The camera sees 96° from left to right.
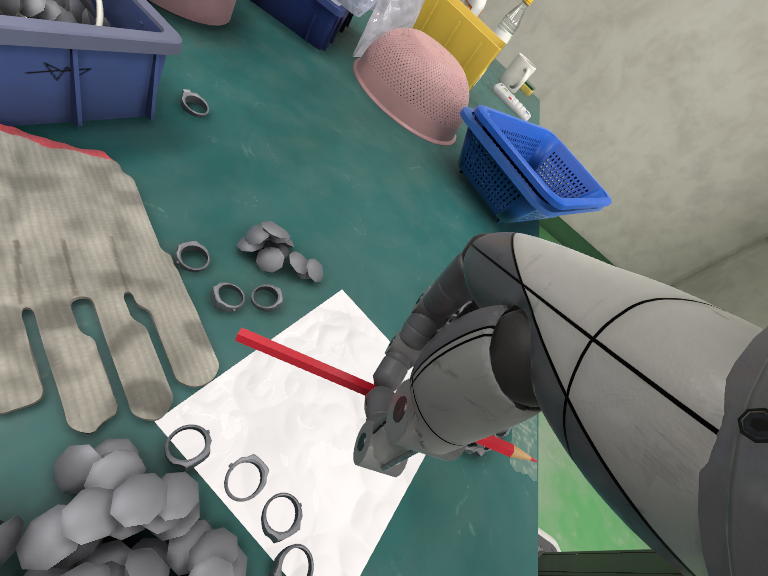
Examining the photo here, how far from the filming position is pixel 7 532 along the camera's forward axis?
12.0cm

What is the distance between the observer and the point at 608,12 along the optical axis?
200.9cm

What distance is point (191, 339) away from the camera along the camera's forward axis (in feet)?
0.649

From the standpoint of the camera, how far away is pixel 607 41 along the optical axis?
208.4 cm

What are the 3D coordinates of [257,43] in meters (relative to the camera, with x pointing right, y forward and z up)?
(-0.161, 0.439, 0.310)

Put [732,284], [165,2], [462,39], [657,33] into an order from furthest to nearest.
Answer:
[732,284]
[657,33]
[462,39]
[165,2]

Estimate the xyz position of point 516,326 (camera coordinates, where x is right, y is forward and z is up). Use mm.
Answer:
(32, 83, -9)

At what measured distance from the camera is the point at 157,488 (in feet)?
0.468

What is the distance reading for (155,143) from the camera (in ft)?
0.878

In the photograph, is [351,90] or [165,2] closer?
[165,2]

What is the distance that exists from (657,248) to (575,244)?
0.568m

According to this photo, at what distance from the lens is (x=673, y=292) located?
67 mm

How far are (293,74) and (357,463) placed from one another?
0.473 meters

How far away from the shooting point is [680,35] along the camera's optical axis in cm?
196.9

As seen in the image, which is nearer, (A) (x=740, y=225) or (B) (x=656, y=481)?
(B) (x=656, y=481)

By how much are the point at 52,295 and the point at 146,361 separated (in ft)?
0.184

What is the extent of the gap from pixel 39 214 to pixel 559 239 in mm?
3186

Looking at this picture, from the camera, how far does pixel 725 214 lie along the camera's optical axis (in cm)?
240.6

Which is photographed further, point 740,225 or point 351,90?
point 740,225

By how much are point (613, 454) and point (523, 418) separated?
0.033m

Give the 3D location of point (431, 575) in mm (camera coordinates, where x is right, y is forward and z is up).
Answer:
(28, 203, -169)

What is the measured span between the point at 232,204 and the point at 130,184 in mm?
66

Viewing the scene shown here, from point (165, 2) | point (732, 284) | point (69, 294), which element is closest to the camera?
point (69, 294)
